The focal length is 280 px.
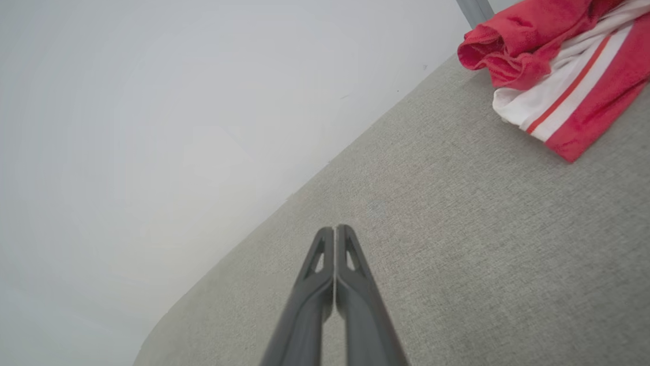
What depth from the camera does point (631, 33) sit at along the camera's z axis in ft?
0.57

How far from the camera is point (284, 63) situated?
0.46 meters

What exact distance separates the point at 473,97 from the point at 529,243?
0.544 ft

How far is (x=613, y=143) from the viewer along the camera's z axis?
0.515 feet

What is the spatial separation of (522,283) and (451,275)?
0.131ft

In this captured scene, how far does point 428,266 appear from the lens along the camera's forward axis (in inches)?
7.74

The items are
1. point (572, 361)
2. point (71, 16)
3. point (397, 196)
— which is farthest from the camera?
point (71, 16)

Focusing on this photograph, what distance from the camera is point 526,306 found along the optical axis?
144mm

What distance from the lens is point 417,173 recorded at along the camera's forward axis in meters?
0.26

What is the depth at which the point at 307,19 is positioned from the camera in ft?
1.45

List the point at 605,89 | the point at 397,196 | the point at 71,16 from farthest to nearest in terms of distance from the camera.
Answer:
1. the point at 71,16
2. the point at 397,196
3. the point at 605,89

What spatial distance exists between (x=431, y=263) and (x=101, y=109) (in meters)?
0.54

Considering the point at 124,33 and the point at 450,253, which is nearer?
the point at 450,253

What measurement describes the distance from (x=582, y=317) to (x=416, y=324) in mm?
86

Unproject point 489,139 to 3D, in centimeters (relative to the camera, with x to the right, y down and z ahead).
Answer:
(13.2, -3.5, 22.7)

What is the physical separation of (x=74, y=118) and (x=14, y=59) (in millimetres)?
111

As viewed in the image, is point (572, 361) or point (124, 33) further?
point (124, 33)

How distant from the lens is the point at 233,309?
0.37m

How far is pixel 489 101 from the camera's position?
25.3 centimetres

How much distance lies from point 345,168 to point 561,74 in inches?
9.42

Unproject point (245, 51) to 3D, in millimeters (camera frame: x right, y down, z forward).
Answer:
(-125, -206, 447)

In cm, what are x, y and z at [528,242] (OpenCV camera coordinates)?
(11.7, 3.4, 16.1)
